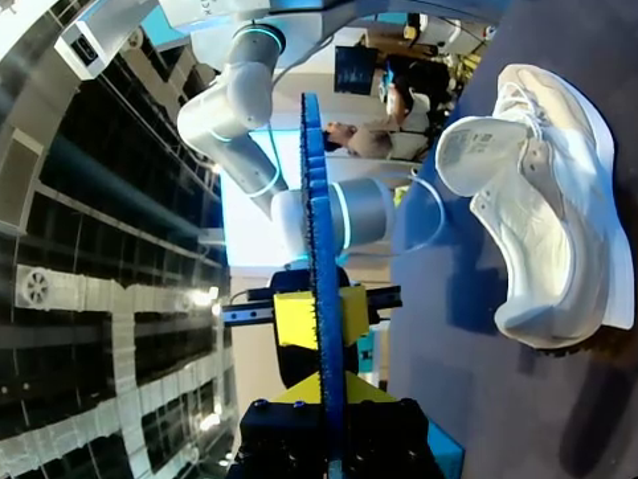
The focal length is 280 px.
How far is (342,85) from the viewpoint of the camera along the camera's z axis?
2349mm

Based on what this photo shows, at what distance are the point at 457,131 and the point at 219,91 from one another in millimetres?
441

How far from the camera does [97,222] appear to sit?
3.399m

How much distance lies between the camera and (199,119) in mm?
456

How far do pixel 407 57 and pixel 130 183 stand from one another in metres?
4.574

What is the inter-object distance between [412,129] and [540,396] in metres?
1.946

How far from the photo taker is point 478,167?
0.201 m

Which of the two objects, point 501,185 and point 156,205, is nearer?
point 501,185

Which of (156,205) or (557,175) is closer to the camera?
(557,175)

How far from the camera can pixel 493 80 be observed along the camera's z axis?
1.055 feet

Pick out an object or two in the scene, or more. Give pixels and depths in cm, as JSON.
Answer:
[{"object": "insole", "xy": [322, 246], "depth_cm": 8.2}]

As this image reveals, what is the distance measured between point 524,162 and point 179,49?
6.938 m

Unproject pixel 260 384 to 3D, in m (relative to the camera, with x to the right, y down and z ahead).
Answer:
(-0.584, 1.370, 2.383)

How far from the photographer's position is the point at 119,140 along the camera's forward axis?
3.690 meters

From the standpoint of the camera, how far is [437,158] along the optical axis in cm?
18.5

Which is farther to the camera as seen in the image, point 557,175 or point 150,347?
point 150,347

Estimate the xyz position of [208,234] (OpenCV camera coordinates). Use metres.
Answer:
(-2.590, -0.145, 6.221)

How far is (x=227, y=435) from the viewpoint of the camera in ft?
18.571
